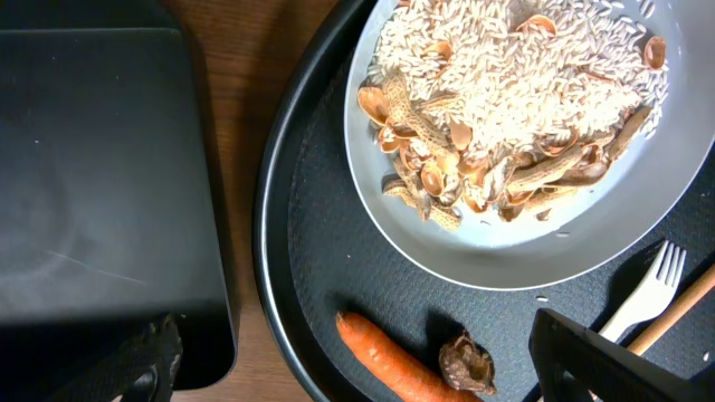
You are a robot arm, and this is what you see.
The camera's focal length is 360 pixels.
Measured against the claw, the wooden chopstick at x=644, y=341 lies right.
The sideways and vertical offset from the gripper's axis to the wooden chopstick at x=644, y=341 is 7.7 inches to the right and 4.7 inches down.
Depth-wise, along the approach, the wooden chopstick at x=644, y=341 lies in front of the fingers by 4.2 inches.
